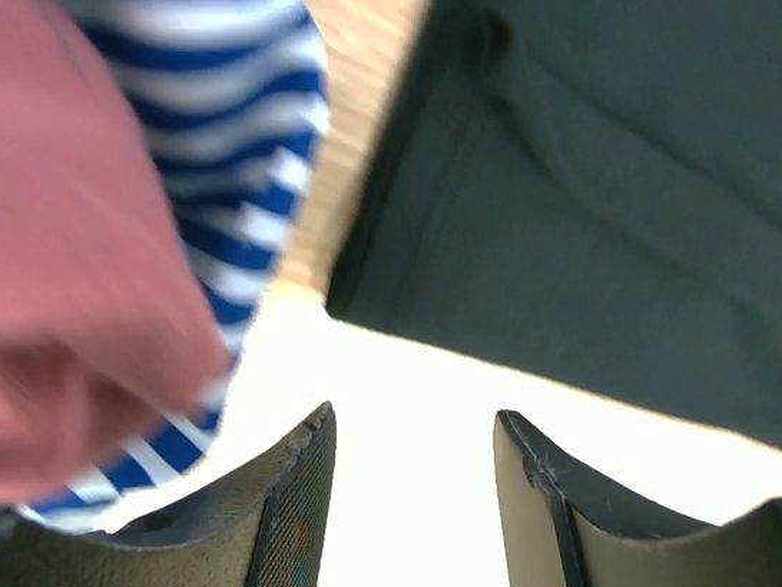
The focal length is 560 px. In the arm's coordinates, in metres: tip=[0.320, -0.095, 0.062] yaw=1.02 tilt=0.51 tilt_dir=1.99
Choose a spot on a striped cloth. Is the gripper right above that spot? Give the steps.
Striped cloth: at (221, 78)
Where the gripper would land: (373, 336)
Offset right in the picture ≈ -0.037 m
Offset up in the picture ≈ 0.082 m
Picture right, in the arm's axes = (cos(yaw), sin(yaw)) = (cos(1.02), sin(1.02)) = (0.523, 0.852)
Picture up, in the arm's axes = (-sin(yaw), cos(yaw)) = (-0.852, 0.523)
Move = offset right × picture right + offset up × picture up = -0.037 × (0.523, 0.852) + 0.082 × (-0.852, 0.523) = (-0.089, 0.011) m
Target = tip + move = (0.320, -0.095) + (-0.089, 0.011) = (0.231, -0.084) m
Length of the move = √((-0.089)² + 0.011²) = 0.090 m
Lined up (within 0.02 m)? 0.090 ≥ 0.02, so no
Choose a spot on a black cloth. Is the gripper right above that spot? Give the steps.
Black cloth: at (625, 201)
Where the gripper would land: (373, 336)
Offset right in the picture ≈ 0.091 m
Offset up in the picture ≈ 0.041 m
Picture right, in the arm's axes = (cos(yaw), sin(yaw)) = (cos(1.02), sin(1.02)) = (0.523, 0.852)
Picture up, in the arm's axes = (-sin(yaw), cos(yaw)) = (-0.852, 0.523)
Move = offset right × picture right + offset up × picture up = 0.091 × (0.523, 0.852) + 0.041 × (-0.852, 0.523) = (0.013, 0.099) m
Target = tip + move = (0.320, -0.095) + (0.013, 0.099) = (0.333, 0.004) m
Length of the move = √(0.013² + 0.099²) = 0.100 m
Lined up (within 0.02 m)? 0.100 ≥ 0.02, so no
